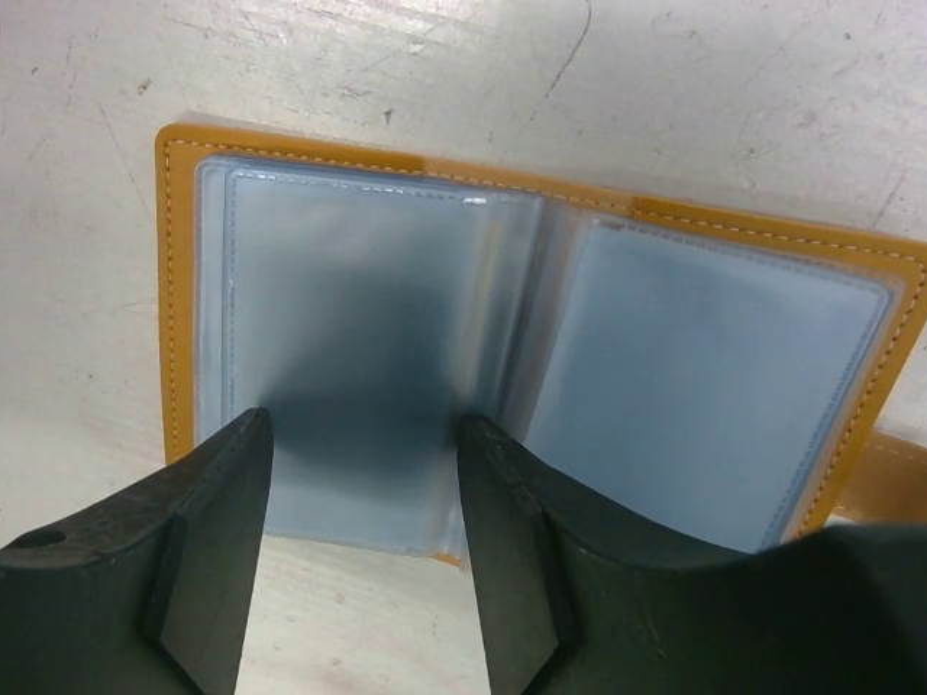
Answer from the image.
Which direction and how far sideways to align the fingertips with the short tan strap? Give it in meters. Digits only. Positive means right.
0.121
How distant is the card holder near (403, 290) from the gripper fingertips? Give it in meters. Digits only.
0.034
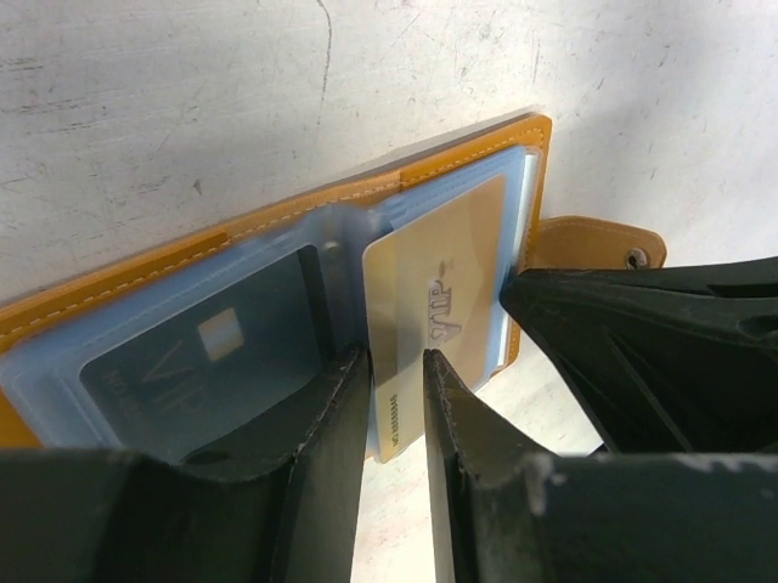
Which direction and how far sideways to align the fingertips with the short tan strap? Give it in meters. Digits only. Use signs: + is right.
0.060
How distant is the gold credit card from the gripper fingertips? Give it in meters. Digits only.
0.028
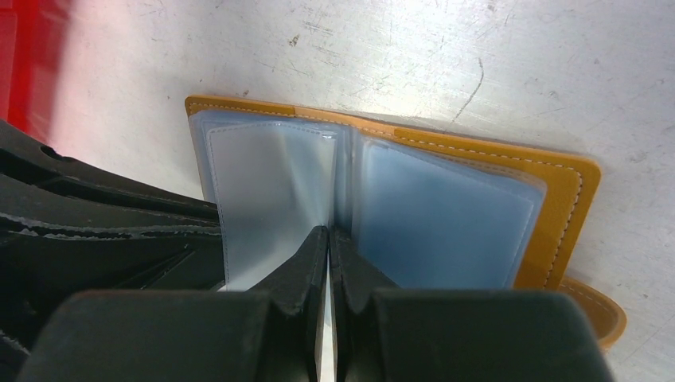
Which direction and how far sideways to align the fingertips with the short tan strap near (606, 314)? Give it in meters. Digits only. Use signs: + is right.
0.089
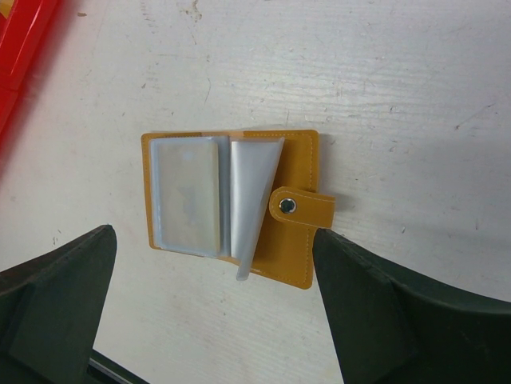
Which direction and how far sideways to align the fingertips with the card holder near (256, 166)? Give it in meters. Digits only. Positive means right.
0.029
